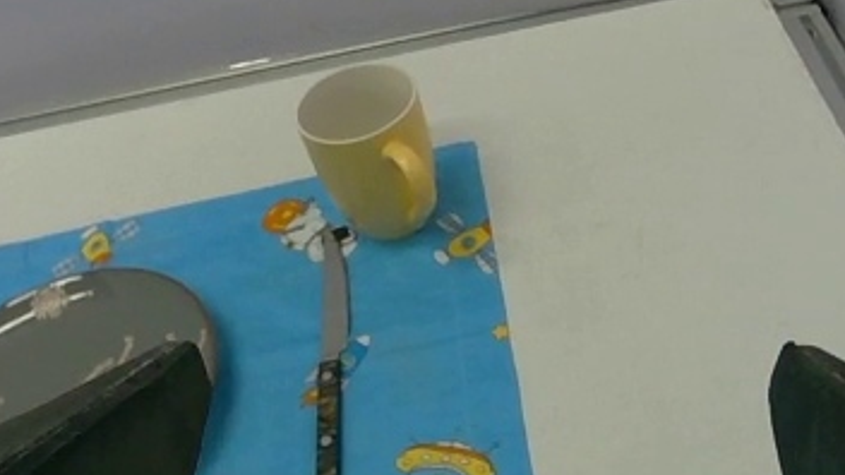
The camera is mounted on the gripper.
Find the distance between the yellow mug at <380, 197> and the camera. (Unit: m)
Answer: approximately 0.606 metres
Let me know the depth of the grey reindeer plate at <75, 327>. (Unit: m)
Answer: approximately 0.630 metres
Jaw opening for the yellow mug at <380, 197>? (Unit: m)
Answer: approximately 0.073 metres
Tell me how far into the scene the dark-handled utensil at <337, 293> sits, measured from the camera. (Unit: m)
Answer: approximately 0.622 metres
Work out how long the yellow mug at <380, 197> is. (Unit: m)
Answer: approximately 0.115 metres
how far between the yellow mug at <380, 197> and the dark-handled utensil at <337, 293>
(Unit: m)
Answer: approximately 0.071 metres
